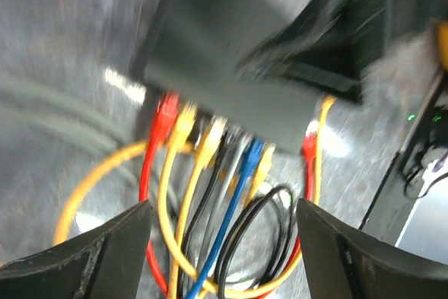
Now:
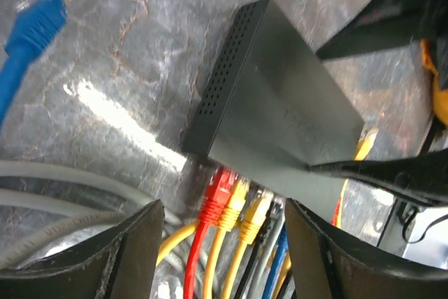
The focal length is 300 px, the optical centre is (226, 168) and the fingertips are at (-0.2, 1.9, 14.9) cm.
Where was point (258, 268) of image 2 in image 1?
[219, 191]
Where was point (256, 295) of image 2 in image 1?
[218, 215]
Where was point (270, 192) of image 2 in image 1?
[221, 118]
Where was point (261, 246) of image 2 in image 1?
[219, 171]
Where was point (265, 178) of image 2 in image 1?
[212, 99]
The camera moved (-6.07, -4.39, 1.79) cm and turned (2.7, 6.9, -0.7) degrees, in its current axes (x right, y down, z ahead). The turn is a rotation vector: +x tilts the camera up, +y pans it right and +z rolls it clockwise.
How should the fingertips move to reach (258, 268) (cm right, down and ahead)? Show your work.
In image 1: (219, 191)
Lens distortion: small
With the camera's turn undone = (219, 191) rotated by (-2.7, -6.9, 0.7) degrees = (182, 205)
Disparity in x = 182 - 258 = -76 px
Pixels from centre = 182 - 226 = -44 px
Depth = (focal length · move right - pixels from centre · move ahead) / disparity = (300 · (-6.07) - (-44) · 1.79) / (-76) = (-1821 - (-78.76)) / (-76) = -1742.24 / (-76) = 22.9 cm
Right of the camera = (x - centre x) · depth / focal length = (258 - 226) · 22.9 / 300 = 2.4 cm
Down from the camera = (y - centre y) · depth / focal length = (268 - 168) · 22.9 / 300 = 7.6 cm
From the fingertips = (right, down, depth) - fingertips = (2.4, 7.6, 22.9) - (-0.2, 1.9, 14.9) = (2.6, 5.7, 8.0) cm
Between the fingers? no
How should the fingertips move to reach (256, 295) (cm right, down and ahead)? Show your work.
In image 1: (218, 215)
Lens distortion: small
With the camera's turn undone = (218, 215) rotated by (-2.7, -6.9, 0.7) degrees = (181, 230)
Disparity in x = 181 - 256 = -75 px
Pixels from centre = 181 - 226 = -45 px
Depth = (focal length · move right - pixels from centre · move ahead) / disparity = (300 · (-6.07) - (-45) · 1.79) / (-75) = (-1821 - (-80.55)) / (-75) = -1740.45 / (-75) = 23.2 cm
Right of the camera = (x - centre x) · depth / focal length = (256 - 226) · 23.2 / 300 = 2.3 cm
Down from the camera = (y - centre y) · depth / focal length = (295 - 168) · 23.2 / 300 = 9.8 cm
From the fingertips = (right, down, depth) - fingertips = (2.3, 9.8, 23.2) - (-0.2, 1.9, 14.9) = (2.5, 7.9, 8.3) cm
Between the fingers? no
